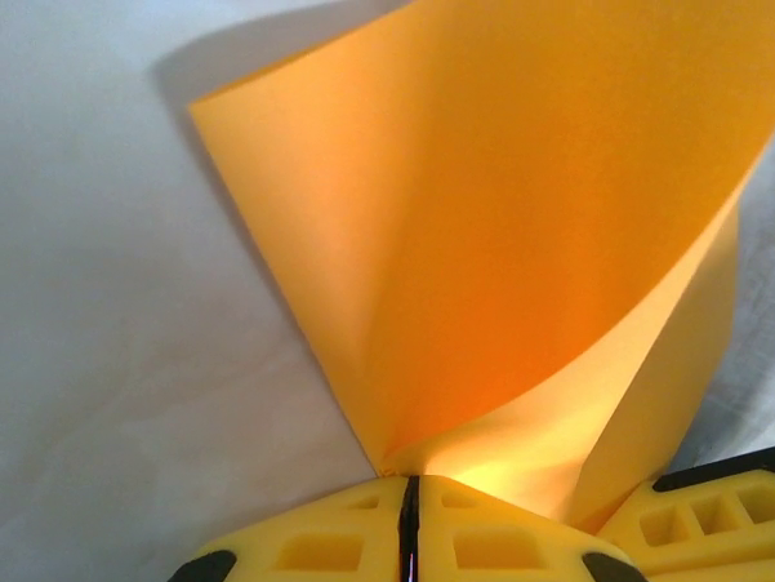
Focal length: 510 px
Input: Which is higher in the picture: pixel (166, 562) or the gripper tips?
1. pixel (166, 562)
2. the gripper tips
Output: 2. the gripper tips
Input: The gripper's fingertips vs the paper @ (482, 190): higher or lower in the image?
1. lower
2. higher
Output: 1. lower
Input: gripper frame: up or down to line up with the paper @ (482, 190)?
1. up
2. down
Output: 1. up
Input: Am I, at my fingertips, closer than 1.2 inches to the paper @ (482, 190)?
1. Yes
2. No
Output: 2. No
